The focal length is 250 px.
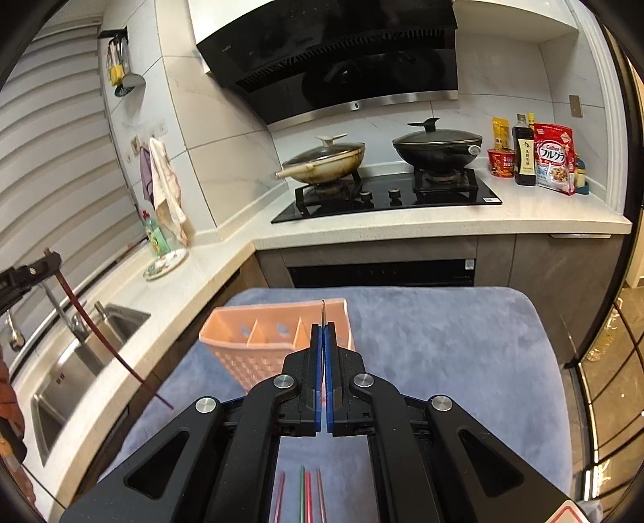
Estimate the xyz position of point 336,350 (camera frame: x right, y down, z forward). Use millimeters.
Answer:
(5, 32, 97)

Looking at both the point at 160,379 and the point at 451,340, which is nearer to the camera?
the point at 451,340

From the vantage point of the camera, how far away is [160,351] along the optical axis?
446 millimetres

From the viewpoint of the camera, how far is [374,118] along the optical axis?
0.946 metres

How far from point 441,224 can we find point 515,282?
31.9 centimetres

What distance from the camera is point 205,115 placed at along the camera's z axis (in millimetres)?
711

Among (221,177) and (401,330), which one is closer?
(401,330)

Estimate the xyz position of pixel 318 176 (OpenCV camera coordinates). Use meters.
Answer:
(-0.017, -0.316, 0.802)

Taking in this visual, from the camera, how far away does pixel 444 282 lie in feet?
2.204

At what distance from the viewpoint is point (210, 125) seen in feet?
2.439

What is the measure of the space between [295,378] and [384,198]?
2.521ft

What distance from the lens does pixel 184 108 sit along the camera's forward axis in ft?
2.027

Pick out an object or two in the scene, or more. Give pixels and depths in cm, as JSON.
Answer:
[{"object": "grey-blue mat", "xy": [443, 346], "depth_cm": 34.7}, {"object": "salmon-pink basket", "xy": [258, 354], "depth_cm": 26.3}]

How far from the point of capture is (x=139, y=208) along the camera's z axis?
34.77 inches

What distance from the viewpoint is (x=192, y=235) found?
861mm

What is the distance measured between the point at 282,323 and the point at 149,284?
67.2 centimetres

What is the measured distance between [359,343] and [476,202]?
52.5cm

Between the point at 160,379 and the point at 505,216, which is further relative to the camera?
the point at 505,216
